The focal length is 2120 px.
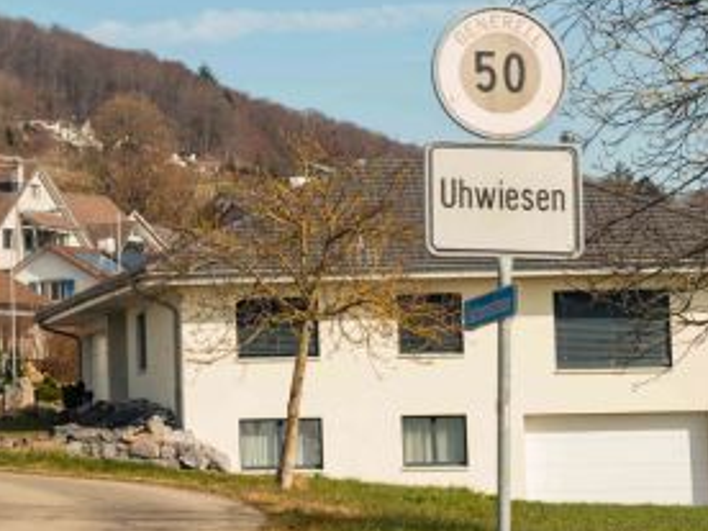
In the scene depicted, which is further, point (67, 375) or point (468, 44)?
point (67, 375)

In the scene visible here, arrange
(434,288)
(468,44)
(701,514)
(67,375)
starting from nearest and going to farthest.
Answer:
(468,44) → (701,514) → (434,288) → (67,375)

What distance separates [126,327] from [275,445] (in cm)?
786

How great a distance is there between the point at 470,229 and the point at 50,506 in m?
16.2

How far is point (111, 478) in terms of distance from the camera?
36.8 metres

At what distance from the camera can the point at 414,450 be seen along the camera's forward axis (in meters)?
44.8

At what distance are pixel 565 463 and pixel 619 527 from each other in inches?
669

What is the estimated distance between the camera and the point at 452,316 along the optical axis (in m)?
43.4

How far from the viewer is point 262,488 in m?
34.2

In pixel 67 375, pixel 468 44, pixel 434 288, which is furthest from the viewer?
pixel 67 375

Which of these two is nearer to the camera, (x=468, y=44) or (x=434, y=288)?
(x=468, y=44)

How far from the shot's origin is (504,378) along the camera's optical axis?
36.4 ft

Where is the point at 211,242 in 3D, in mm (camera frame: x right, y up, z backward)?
(-2681, 436, -40262)

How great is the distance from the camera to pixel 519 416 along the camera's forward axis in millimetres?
45097

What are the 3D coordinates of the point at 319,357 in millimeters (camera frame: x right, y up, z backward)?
(-720, -1900, -44070)

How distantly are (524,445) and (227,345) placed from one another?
6634 millimetres

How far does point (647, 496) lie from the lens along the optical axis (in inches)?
1805

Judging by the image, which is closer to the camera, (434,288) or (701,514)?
(701,514)

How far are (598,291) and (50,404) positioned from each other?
4031 centimetres

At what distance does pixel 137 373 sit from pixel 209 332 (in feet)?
19.0

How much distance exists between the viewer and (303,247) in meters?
38.2

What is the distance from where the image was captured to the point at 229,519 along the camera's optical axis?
978 inches

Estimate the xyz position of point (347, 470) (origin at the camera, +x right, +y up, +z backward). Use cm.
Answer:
(-15, -422, -4417)
